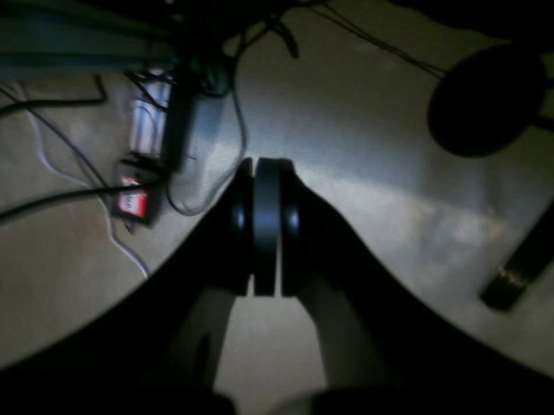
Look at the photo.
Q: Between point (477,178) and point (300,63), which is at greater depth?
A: Point (477,178)
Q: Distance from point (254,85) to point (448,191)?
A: 27.2 cm
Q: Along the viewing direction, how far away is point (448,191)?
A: 40.2 cm
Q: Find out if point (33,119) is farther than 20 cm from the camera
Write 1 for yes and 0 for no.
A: 1
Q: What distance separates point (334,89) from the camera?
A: 34.8 cm
